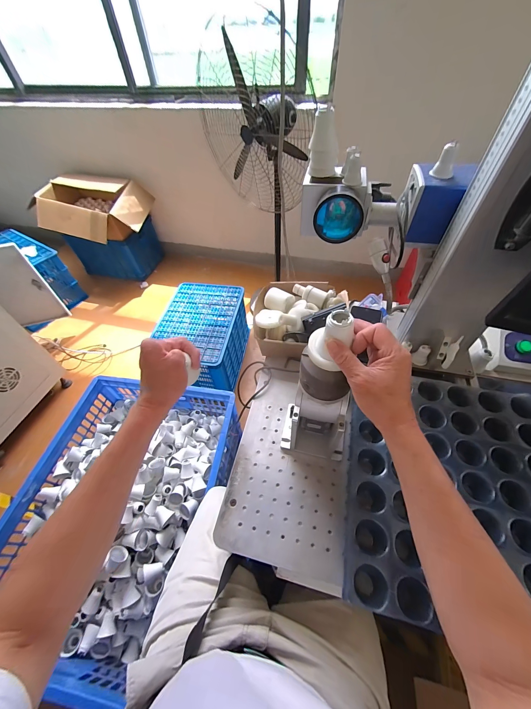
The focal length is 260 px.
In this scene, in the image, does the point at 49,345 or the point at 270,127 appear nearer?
the point at 270,127

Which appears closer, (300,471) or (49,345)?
(300,471)

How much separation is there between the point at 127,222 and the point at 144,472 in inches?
71.66

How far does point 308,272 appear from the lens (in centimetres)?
174.9

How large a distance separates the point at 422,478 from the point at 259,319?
0.46 meters

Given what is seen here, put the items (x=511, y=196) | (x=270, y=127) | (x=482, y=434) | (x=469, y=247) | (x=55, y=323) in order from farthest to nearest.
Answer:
(x=55, y=323) > (x=270, y=127) > (x=482, y=434) > (x=469, y=247) > (x=511, y=196)

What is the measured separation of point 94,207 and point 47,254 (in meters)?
0.61

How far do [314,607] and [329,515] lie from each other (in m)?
0.17

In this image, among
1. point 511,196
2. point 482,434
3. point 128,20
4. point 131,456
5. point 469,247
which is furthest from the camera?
point 128,20

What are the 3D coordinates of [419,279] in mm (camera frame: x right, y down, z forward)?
(301, -147, 513)

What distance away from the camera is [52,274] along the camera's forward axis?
1.99 meters

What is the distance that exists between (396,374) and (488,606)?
0.22m

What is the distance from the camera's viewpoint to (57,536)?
25.4 cm

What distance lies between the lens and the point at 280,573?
17.60 inches

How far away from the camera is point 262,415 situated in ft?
1.86

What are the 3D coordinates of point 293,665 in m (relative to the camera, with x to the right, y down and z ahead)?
(0.041, 0.444, 0.376)

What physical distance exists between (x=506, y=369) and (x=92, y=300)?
8.825ft

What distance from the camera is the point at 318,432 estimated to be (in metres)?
0.51

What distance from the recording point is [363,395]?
29.6 centimetres

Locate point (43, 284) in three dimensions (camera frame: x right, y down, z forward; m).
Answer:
(-1.372, -0.429, 1.624)

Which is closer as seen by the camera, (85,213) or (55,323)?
(85,213)

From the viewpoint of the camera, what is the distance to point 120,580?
820mm

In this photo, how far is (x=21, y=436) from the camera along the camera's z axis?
1.45 meters
